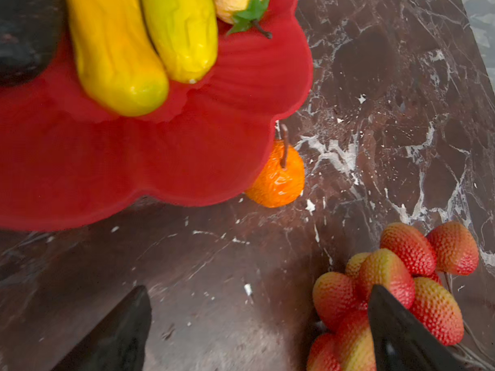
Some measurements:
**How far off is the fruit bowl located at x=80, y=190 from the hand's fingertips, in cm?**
I'd put it at 9.1 centimetres.

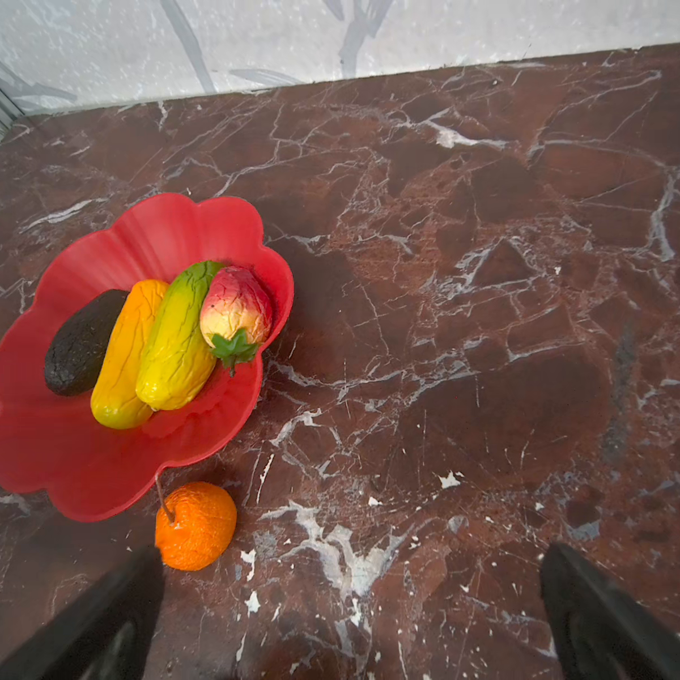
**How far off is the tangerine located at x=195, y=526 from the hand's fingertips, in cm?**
I'd put it at 17.4 centimetres.

